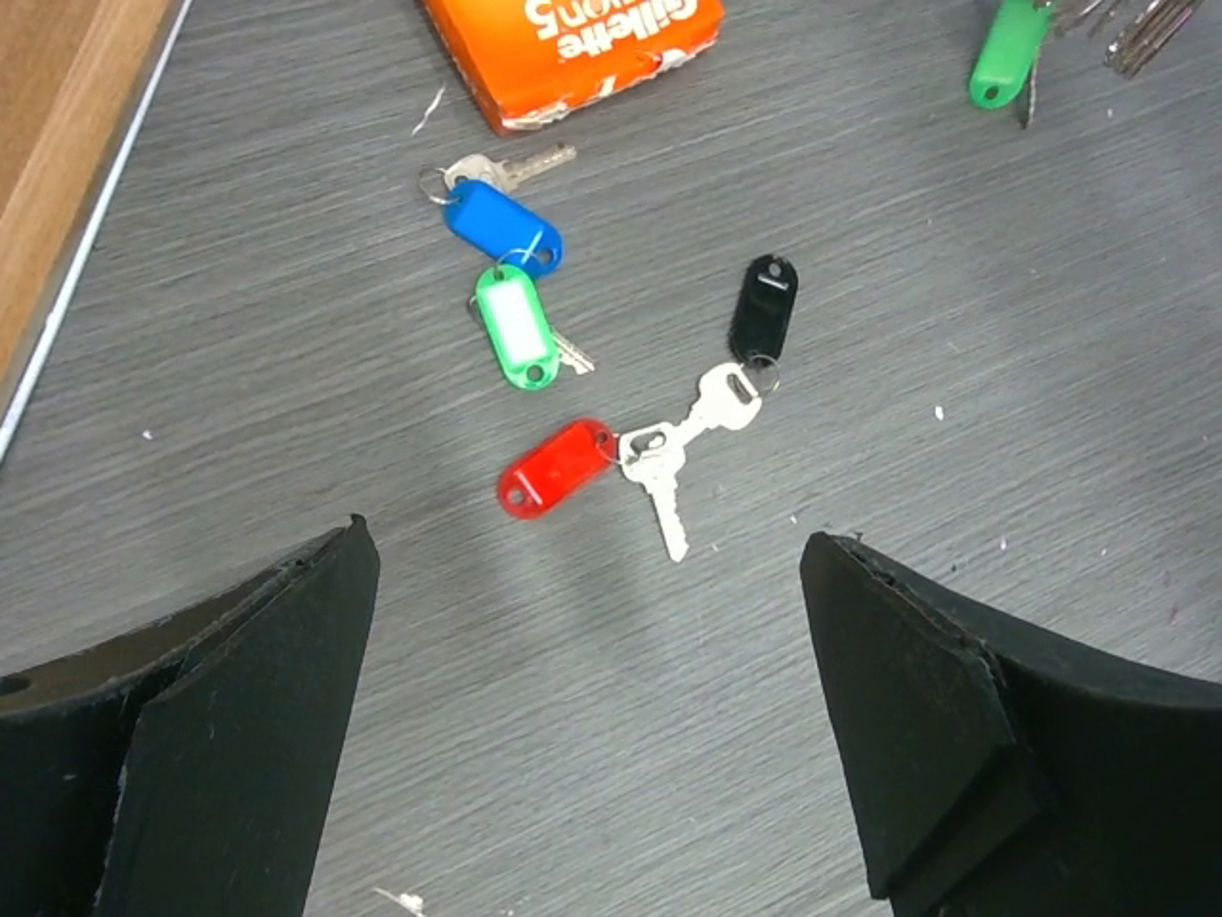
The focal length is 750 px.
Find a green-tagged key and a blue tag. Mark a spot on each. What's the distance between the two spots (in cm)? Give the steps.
Green-tagged key: at (1020, 27), depth ≈ 31.8 cm
Blue tag: at (485, 218), depth ≈ 28.0 cm
Difference across the image ≈ 24.2 cm
Depth difference = 31.8 − 28.0 = 3.8 cm
Total distance = √(difference across the image² + depth difference²) = √(24.2² + 3.8²) = 24.5 cm
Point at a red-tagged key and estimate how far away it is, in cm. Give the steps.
Position in the image: (579, 453)
Opposite edges: (503, 507), (610, 430)
Size in pixels = √((610 − 503)² + (507 − 430)²) = 132 px
Physical size ≈ 4.9 cm
Distance = focal length × physical size / size in pixels = 750 × 4.9 / 132 = 27.8 cm
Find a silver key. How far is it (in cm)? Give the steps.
Position in the image: (506, 172)
Opposite edges: (446, 180), (565, 163)
Size in pixels = √((565 − 446)² + (180 − 163)²) = 120 px
Physical size ≈ 4.7 cm
Distance = focal length × physical size / size in pixels = 750 × 4.7 / 120 = 29.4 cm
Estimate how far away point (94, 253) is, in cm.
26.1
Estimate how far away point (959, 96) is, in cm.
33.1
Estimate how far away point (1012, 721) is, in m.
0.077
